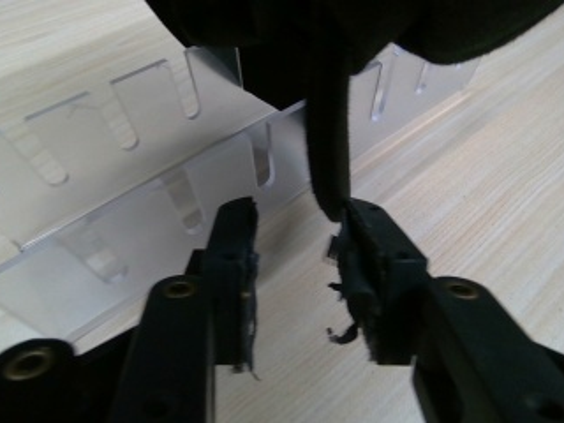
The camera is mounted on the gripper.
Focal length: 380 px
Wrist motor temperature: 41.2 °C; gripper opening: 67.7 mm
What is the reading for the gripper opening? 67.7 mm
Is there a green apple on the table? No, there is no green apple in view.
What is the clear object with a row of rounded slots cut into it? It looks like a clear plastic rack or holder with slots.
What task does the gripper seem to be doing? Handling a dark item at a slotted rack
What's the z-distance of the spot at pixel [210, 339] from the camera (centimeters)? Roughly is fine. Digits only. 6
